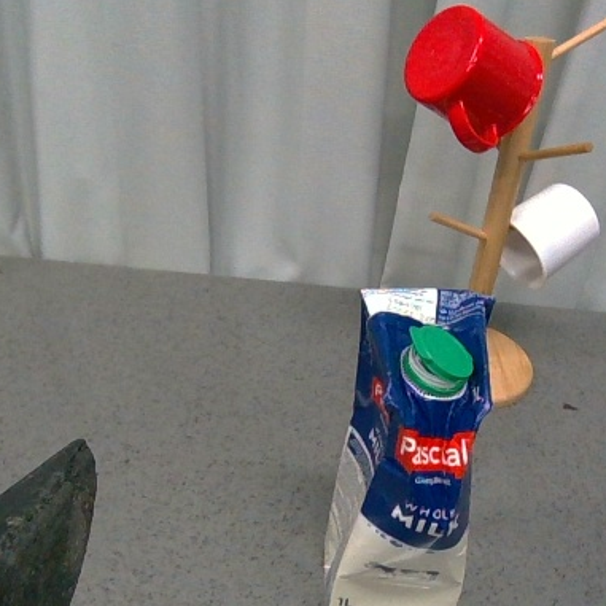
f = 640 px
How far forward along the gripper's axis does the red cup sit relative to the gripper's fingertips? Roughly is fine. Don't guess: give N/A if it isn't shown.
Approximately 361 mm.
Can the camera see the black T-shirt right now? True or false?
False.
